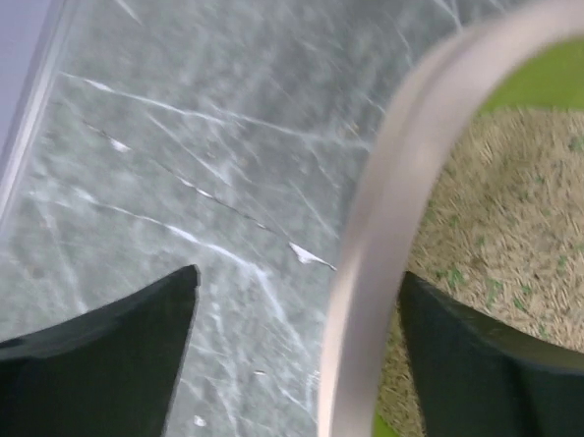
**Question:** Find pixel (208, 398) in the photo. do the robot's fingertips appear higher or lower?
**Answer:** higher

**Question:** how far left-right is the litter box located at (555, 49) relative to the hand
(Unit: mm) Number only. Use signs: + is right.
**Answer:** +76

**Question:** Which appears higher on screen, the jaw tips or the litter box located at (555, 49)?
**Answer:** the litter box located at (555, 49)

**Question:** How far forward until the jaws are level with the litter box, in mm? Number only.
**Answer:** 32

